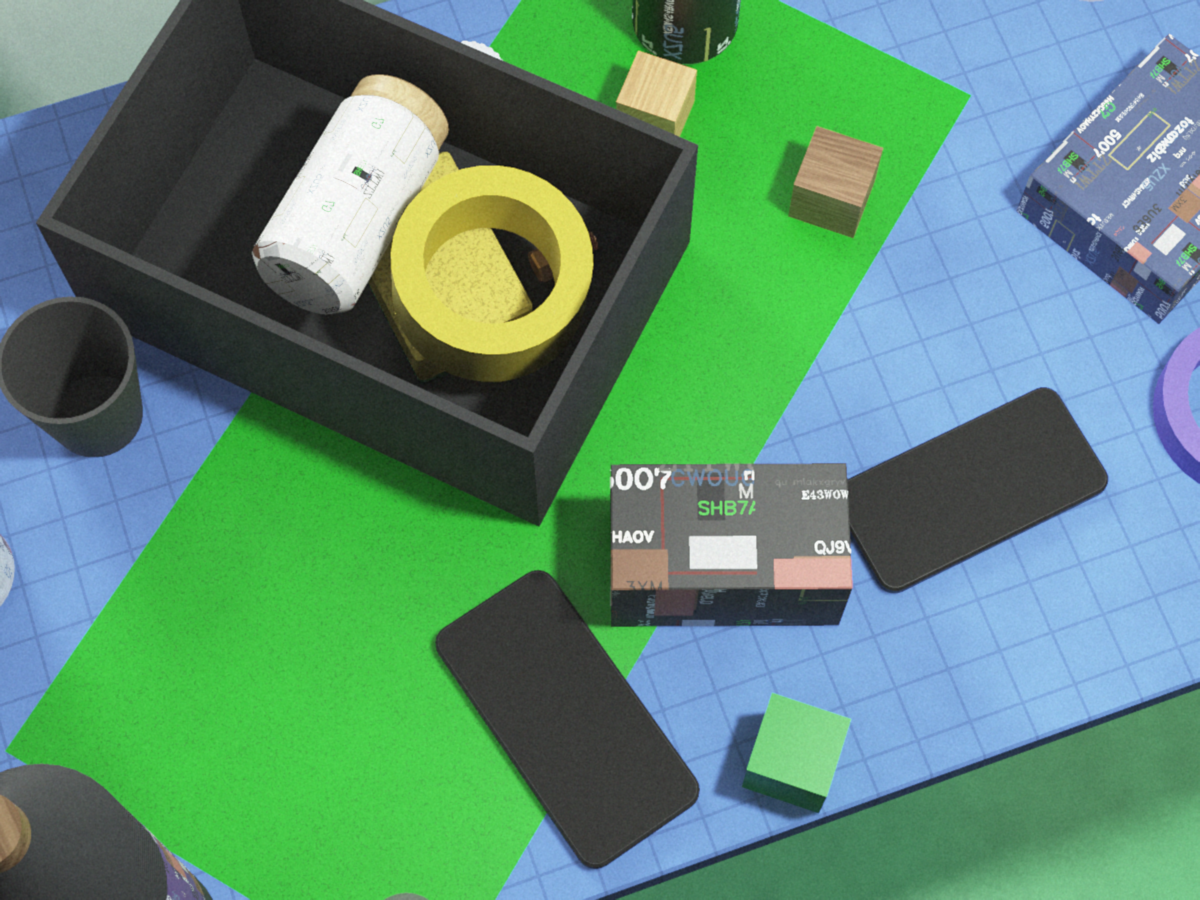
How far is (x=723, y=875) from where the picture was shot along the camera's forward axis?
78.49 inches

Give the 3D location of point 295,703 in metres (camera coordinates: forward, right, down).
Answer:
(1.201, -0.168, 0.140)

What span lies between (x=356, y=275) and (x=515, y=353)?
0.320 ft

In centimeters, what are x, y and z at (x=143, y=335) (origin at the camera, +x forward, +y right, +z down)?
(126.6, -26.5, -6.7)

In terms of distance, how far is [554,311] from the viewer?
1.19m

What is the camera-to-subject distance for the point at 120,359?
1.24m

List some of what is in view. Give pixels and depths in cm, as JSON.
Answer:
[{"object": "box", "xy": [1131, 184], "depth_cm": 126.1}]

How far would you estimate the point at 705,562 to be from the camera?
3.786ft

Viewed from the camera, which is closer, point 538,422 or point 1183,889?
point 538,422

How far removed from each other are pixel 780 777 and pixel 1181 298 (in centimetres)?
38.4

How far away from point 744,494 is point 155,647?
13.35 inches

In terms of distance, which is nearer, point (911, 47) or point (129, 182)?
point (129, 182)

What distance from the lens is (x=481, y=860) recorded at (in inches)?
46.08

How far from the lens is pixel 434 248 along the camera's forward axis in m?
1.24

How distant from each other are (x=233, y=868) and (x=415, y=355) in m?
0.30

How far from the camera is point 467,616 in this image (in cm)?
121.0

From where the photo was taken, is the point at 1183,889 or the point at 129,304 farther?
the point at 1183,889

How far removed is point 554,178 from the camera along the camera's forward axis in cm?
129.5
